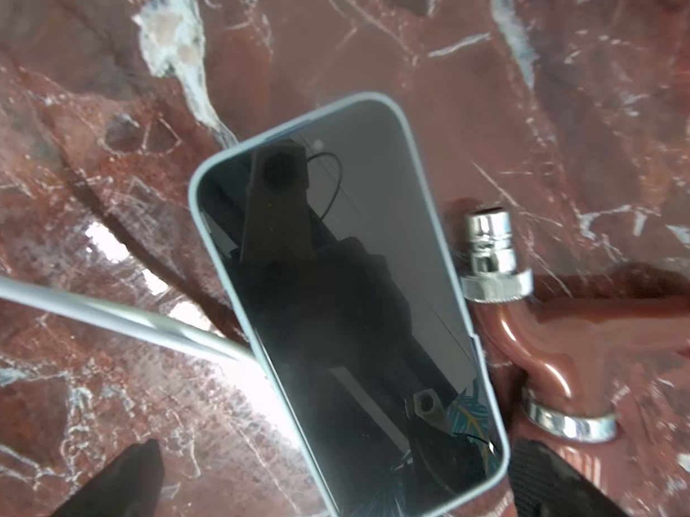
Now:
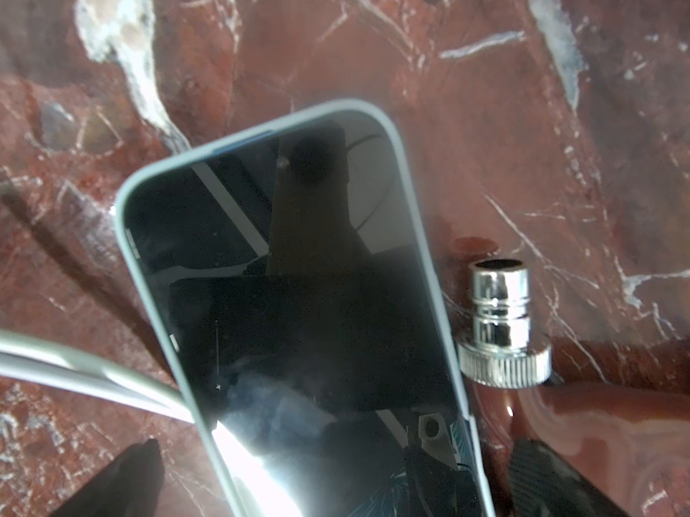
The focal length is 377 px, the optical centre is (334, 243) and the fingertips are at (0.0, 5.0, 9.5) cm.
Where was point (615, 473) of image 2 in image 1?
[587, 363]
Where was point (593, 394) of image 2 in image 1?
[565, 305]
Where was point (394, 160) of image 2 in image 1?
[403, 136]
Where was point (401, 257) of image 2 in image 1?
[413, 211]
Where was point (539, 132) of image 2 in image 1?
[507, 109]
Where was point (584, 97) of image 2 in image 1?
[537, 79]
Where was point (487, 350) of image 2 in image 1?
[483, 276]
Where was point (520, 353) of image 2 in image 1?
[508, 274]
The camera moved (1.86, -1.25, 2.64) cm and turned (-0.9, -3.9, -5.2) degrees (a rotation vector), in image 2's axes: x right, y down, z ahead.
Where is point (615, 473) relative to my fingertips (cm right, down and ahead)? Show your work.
Same point in image 1: (587, 363)
Lens distortion: small
With the camera's turn undone = (587, 363) rotated by (0.9, 3.9, 5.2) degrees = (612, 387)
Parallax in y = 387 - 473 = -86 px
Pixels from centre = 387 - 243 = 144 px
Depth = (focal length × move down - pixels from centre × move ahead) / parallax = (377 × (-1.25) - 144 × 2.64) / (-86) = (-471.25 - 380.16) / (-86) = -851.41 / (-86) = 9.9 cm
Right of the camera ≈ 7.4 cm
Down from the camera ≈ 5.7 cm
Offset = (right, down, depth) - fingertips = (7.4, 5.7, 9.9) - (0.0, 5.0, 9.5) = (7.4, 0.7, 0.4) cm
Between the fingers? no
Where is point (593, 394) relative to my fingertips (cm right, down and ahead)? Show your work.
Same point in image 1: (565, 305)
Lens distortion: small
With the camera's turn undone = (565, 305) rotated by (0.9, 3.9, 5.2) degrees = (594, 324)
Parallax in y = 324 - 394 = -70 px
Pixels from centre = 324 - 243 = 81 px
Depth = (focal length × move down - pixels from centre × move ahead) / parallax = (377 × (-1.25) - 81 × 2.64) / (-70) = (-471.25 - 213.84) / (-70) = -685.09 / (-70) = 9.8 cm
Right of the camera ≈ 6.7 cm
Down from the camera ≈ 3.7 cm
Offset = (right, down, depth) - fingertips = (6.7, 3.7, 9.8) - (0.0, 5.0, 9.5) = (6.7, -1.3, 0.3) cm
Between the fingers? no
